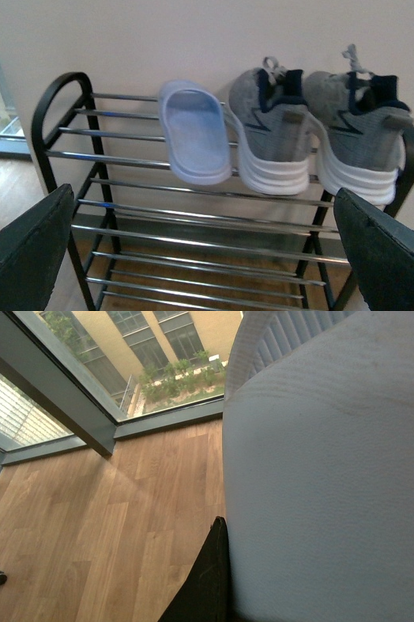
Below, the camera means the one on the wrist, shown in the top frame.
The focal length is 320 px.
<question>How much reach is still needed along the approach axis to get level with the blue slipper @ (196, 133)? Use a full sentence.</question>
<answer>Ignoring sideways offset, the blue slipper @ (196, 133) is ahead of the fingertips along the gripper's pointing direction by 29.8cm.</answer>
